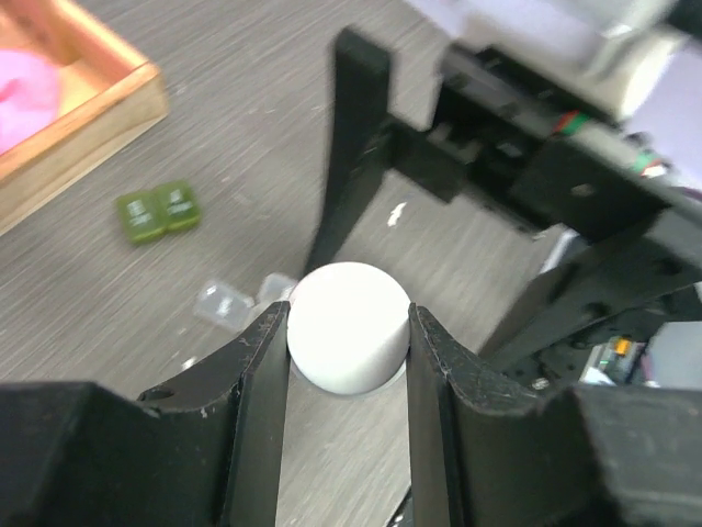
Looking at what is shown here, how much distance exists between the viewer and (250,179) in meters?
0.40

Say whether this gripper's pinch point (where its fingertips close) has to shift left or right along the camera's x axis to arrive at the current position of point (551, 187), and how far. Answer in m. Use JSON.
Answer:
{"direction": "right", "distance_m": 0.074}

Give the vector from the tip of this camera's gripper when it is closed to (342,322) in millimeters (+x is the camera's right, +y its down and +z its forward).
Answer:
(0, 0, -18)

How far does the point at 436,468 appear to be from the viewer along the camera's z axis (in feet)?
0.31

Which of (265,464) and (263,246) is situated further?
(263,246)

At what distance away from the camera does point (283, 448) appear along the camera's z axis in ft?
1.05

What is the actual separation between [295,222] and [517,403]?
34.4 centimetres

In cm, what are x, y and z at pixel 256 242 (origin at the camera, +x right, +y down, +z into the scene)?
(-8.4, -2.0, 38.0)

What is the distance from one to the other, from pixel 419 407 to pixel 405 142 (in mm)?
122

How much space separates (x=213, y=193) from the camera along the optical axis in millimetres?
387

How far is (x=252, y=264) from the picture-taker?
0.37 meters

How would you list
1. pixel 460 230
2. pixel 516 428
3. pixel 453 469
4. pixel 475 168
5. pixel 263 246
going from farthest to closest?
pixel 460 230 → pixel 263 246 → pixel 475 168 → pixel 453 469 → pixel 516 428

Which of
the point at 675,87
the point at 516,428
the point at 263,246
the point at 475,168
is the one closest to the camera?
the point at 516,428

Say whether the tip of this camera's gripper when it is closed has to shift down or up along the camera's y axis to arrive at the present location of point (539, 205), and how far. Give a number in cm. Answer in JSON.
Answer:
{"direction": "up", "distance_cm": 4.0}

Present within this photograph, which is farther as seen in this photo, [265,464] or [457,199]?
[457,199]

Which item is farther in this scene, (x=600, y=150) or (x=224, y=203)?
(x=224, y=203)

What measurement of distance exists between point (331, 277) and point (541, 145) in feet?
0.28

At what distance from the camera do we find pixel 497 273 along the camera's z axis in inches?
17.01

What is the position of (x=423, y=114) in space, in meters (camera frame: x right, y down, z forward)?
(0.083, -0.173, 0.493)

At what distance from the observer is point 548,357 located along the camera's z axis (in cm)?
39.6

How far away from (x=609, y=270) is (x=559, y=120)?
2.08 inches

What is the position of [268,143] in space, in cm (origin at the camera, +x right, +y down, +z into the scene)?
(-8.2, -12.0, 42.3)

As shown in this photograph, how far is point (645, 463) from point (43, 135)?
38.8 centimetres

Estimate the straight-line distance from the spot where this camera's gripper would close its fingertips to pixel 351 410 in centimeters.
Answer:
21.8

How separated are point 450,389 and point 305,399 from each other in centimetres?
27.2

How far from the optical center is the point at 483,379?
0.09 m

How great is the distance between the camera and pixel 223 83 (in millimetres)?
437
